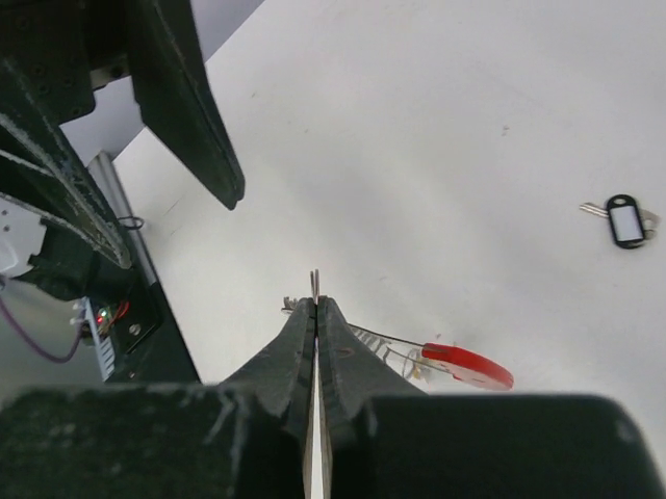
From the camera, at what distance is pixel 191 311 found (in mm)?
542

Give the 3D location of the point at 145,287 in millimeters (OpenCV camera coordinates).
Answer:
(-253, 51, 594)

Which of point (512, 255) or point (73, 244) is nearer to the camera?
point (512, 255)

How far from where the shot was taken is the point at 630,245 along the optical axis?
1.117ft

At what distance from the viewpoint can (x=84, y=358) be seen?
0.610 m

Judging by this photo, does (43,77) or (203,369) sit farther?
(203,369)

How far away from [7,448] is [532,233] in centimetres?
40.4

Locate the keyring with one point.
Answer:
(624, 220)

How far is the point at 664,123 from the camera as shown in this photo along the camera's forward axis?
367 mm

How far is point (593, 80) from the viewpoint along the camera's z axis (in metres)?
0.408

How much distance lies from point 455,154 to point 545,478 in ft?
1.463

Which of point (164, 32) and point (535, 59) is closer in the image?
point (164, 32)

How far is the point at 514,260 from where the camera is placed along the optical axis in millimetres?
383

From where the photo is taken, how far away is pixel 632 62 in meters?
0.398

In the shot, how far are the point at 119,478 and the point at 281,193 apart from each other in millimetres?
523

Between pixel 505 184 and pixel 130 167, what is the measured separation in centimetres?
58.6

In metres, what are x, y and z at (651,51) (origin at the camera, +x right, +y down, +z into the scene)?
(0.275, -0.171, 0.394)

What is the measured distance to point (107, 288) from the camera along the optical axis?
23.57 inches
